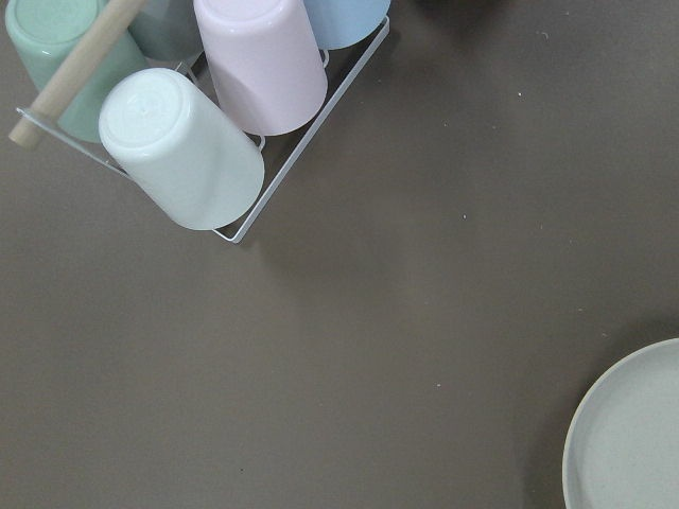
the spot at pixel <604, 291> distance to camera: 37.6 centimeters
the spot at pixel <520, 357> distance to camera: 37.7 centimeters
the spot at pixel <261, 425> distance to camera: 38.9 centimeters
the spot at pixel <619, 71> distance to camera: 39.4 centimeters
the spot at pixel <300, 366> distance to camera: 39.2 centimeters
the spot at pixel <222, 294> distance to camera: 40.5 centimeters
